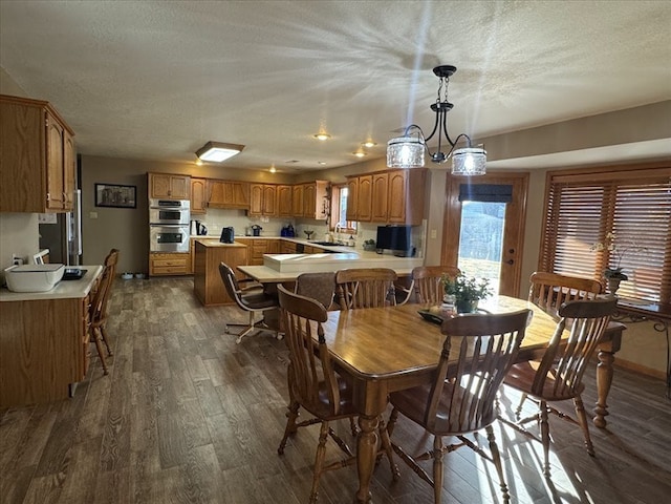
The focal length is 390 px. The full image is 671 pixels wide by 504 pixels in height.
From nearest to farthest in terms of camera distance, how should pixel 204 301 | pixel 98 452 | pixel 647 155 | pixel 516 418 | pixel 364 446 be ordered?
pixel 364 446 → pixel 98 452 → pixel 516 418 → pixel 647 155 → pixel 204 301

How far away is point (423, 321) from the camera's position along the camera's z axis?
2.52 metres

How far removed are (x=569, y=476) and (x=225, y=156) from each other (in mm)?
5818

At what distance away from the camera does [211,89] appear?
10.2 ft

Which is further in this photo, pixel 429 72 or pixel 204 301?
pixel 204 301

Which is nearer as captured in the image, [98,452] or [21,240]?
[98,452]

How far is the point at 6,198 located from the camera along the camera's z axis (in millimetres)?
2621

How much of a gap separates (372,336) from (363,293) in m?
0.88

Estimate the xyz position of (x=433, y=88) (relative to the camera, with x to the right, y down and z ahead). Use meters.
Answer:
(0.72, -1.20, 2.89)

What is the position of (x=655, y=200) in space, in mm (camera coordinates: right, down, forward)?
(3053, -495, 3732)

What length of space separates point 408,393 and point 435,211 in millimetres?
3584

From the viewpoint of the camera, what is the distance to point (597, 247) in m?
3.96

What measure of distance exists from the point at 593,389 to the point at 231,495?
9.97 feet

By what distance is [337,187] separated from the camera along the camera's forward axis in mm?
7832

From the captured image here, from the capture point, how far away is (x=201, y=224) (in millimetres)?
8344

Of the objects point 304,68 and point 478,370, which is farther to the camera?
point 304,68

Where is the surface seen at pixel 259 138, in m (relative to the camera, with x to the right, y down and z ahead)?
(-0.97, -1.46, 5.01)

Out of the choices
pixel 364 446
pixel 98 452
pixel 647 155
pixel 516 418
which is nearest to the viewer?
pixel 364 446

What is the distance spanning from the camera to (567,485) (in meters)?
2.11

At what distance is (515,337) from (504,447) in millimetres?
985

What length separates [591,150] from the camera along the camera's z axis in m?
3.48

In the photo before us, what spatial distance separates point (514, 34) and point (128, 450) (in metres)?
3.14

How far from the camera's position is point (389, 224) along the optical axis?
5.70 m
